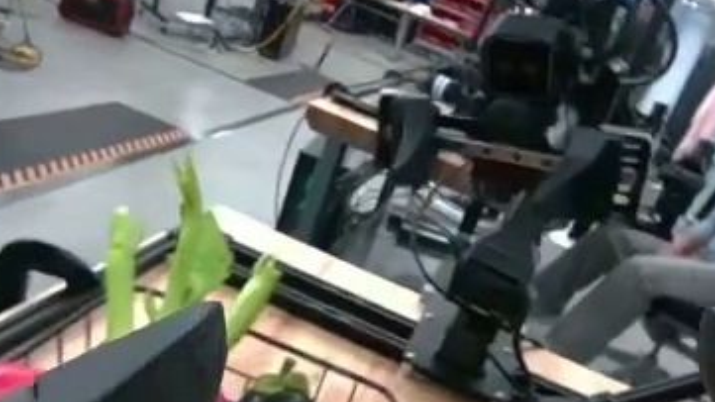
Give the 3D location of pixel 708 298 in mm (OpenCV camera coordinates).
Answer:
(958, 265, 1655)

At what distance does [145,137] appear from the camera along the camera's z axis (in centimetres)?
364.4

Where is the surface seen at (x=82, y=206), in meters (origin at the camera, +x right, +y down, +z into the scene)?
(-1.120, 0.028, 2.739)

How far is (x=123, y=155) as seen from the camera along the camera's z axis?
333.1 cm

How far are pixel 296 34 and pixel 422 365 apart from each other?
5.197 metres

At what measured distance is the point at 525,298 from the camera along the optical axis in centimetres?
66.4

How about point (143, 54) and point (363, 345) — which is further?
point (143, 54)

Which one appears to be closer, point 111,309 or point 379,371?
point 111,309

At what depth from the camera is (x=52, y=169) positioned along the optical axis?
296.3cm

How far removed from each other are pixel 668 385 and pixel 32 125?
333.7 centimetres

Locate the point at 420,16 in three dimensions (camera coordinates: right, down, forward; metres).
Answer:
(0.526, -1.490, 5.233)

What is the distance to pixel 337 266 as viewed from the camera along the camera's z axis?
904 mm

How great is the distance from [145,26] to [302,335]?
220.27 inches

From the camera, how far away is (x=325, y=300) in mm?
793

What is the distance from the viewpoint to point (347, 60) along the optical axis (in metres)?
5.519

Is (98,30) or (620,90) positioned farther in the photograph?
(98,30)

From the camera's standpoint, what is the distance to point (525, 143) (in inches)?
16.93

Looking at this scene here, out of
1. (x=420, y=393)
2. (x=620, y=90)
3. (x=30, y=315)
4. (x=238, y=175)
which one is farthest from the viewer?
(x=238, y=175)

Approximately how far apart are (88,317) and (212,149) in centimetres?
322.5

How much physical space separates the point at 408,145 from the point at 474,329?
0.350m

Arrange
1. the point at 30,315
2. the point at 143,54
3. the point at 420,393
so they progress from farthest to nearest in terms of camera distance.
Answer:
the point at 143,54
the point at 420,393
the point at 30,315

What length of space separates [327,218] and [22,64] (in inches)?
111.00

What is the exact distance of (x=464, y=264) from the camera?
0.686 m
